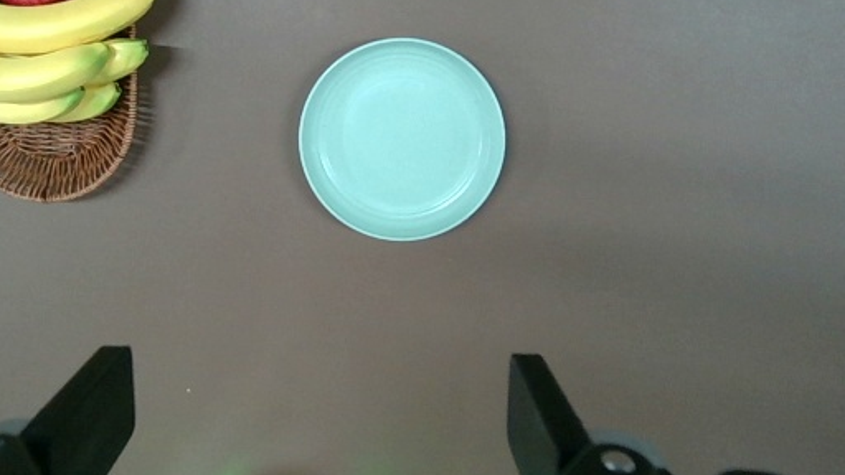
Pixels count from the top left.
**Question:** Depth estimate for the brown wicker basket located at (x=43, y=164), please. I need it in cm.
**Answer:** 66 cm

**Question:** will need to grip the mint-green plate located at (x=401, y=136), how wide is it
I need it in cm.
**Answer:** 20 cm

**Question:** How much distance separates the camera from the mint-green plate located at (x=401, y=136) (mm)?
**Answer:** 638 mm

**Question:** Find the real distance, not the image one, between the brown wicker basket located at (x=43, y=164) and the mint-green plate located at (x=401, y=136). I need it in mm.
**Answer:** 370 mm

